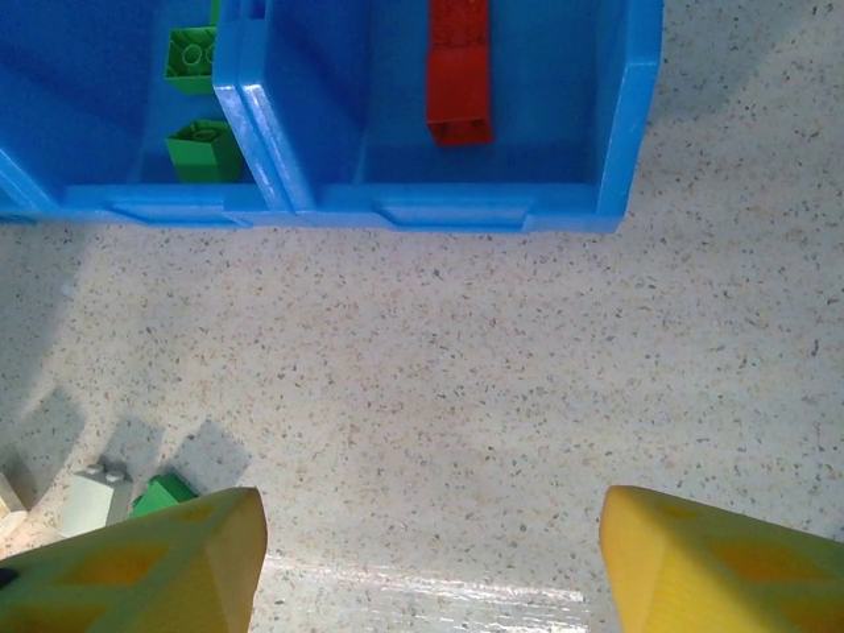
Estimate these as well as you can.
<question>In image pixels, stepping by dx = x of the red lego at pixel (458, 118) minus x of the green brick at pixel (191, 45) moves you which way, right or left?</question>
<answer>right</answer>
<question>To help someone find the green brick at pixel (191, 45), should I tell them to look right of the red lego at pixel (458, 118) in the image?</question>
<answer>no</answer>
